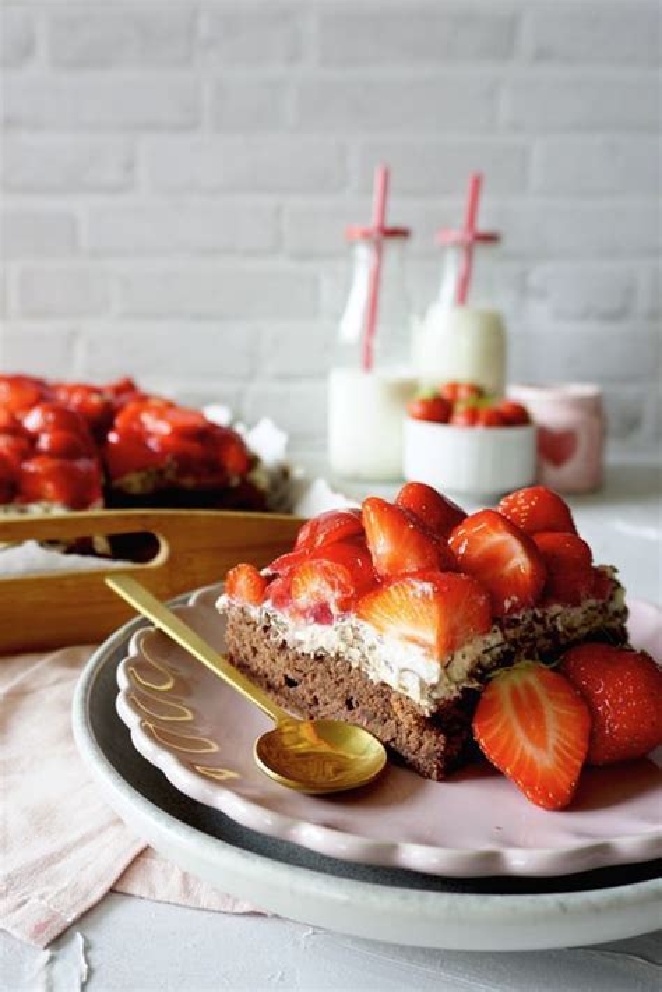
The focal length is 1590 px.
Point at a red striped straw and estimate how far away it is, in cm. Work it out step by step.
Pixel: (376, 262)
Edges: (368, 371), (383, 165)
Apparent size = sqrt((383 - 368)^2 + (371 - 165)^2) = 207 px
Real size: about 10.8 cm
Depth = focal length * real size / apparent size = 1590 * 10.8 / 207 = 83.0 cm
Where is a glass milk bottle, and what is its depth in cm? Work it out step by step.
Pixel: (370, 364)
Edges: (365, 476), (381, 230)
Apparent size = sqrt((381 - 365)^2 + (476 - 230)^2) = 247 px
Real size: about 13.5 cm
Depth = focal length * real size / apparent size = 1590 * 13.5 / 247 = 86.9 cm
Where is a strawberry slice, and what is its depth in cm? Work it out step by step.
Pixel: (534, 731)
Edges: (511, 669), (562, 808)
Apparent size = sqrt((562 - 511)^2 + (808 - 669)^2) = 148 px
Real size: about 4.4 cm
Depth = focal length * real size / apparent size = 1590 * 4.4 / 148 = 47.3 cm
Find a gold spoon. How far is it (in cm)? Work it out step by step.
Pixel: (291, 737)
Edges: (106, 578), (363, 784)
Apparent size = sqrt((363 - 106)^2 + (784 - 578)^2) = 329 px
Real size: about 10.0 cm
Depth = focal length * real size / apparent size = 1590 * 10.0 / 329 = 48.3 cm
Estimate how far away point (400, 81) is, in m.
0.890
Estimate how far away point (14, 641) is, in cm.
58.6
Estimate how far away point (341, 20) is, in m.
0.876
